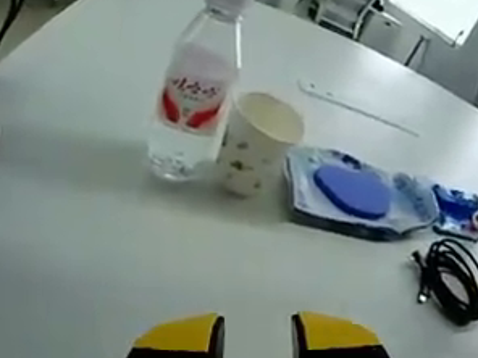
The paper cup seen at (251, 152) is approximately 5 centimetres in width.
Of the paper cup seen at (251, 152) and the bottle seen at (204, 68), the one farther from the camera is the paper cup.
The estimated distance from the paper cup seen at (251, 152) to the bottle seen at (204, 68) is 8 centimetres.
